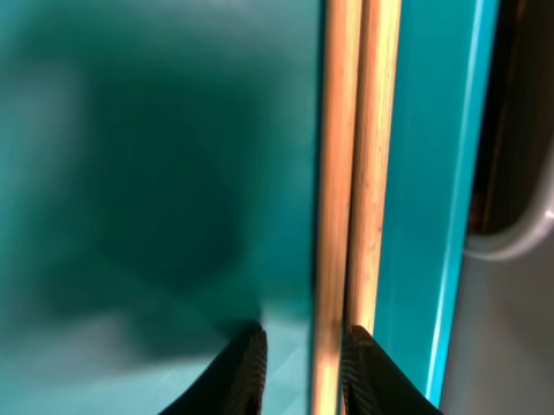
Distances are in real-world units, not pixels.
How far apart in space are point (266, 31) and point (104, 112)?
3.6 centimetres

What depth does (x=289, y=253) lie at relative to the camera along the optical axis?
3.73 inches

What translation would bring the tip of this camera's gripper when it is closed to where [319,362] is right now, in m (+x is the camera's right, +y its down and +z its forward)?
(0.006, 0.010, 0.011)

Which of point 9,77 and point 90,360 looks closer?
point 9,77

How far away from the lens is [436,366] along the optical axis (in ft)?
0.321

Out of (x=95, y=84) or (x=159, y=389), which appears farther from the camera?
(x=159, y=389)

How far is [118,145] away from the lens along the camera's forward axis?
0.258ft

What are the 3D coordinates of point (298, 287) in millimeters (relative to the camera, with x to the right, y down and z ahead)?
(6, 21, 98)

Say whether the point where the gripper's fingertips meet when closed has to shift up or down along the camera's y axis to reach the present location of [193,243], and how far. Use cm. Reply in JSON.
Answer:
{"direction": "up", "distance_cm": 2.6}

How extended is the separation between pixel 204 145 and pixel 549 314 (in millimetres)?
78

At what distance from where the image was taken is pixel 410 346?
9.9 cm

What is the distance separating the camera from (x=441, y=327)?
0.094 meters

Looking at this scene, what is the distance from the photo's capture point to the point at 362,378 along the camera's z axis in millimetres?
68

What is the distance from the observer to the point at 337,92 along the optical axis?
82mm

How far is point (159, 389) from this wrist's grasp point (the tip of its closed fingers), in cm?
3.9

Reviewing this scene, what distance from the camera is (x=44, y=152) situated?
0.249 ft

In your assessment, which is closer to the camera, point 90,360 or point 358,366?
point 358,366

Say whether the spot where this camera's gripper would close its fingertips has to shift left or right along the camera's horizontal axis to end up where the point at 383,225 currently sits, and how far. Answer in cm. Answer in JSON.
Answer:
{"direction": "right", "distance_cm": 2.1}

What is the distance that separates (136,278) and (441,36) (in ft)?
0.280

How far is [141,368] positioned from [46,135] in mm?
59

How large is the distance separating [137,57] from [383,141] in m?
0.055

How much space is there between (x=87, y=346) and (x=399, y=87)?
0.309ft

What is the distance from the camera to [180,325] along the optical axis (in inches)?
3.73

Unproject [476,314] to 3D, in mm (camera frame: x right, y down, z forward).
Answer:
(49, 26, 88)

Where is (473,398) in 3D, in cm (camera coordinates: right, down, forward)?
(5.0, 4.9, 9.1)
